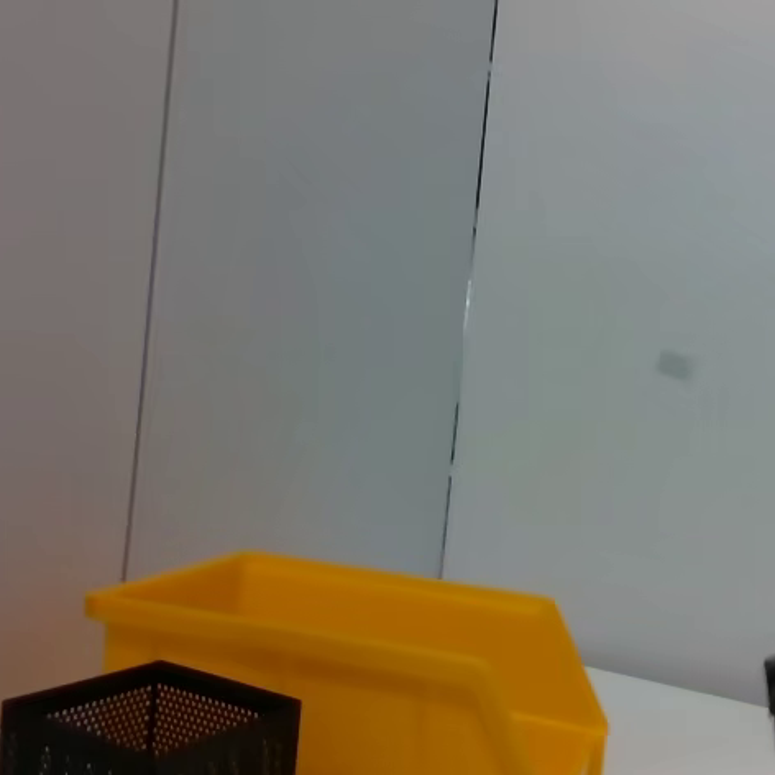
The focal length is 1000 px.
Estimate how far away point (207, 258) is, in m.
0.60
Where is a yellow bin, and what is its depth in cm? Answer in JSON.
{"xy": [431, 682], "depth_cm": 39.9}
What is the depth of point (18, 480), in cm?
49.8
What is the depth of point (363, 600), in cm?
54.3
